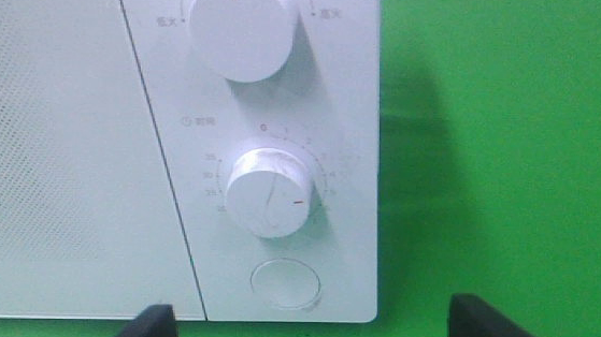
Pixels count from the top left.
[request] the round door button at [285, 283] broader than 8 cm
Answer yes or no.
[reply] no
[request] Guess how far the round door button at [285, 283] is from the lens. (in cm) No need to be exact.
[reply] 27 cm
